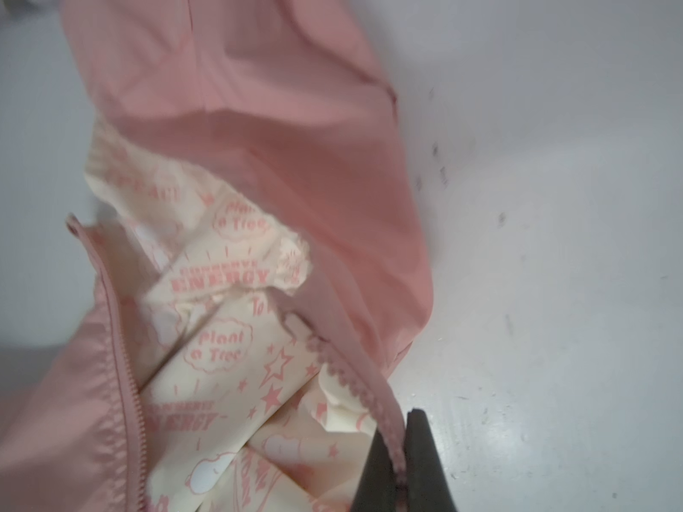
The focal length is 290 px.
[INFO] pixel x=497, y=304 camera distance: 8.1 in
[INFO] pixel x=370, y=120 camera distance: 8.6 in
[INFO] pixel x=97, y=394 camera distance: 9.6 in
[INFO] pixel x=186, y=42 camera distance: 10.4 in
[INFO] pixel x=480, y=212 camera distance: 8.4 in
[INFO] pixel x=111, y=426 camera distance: 9.2 in
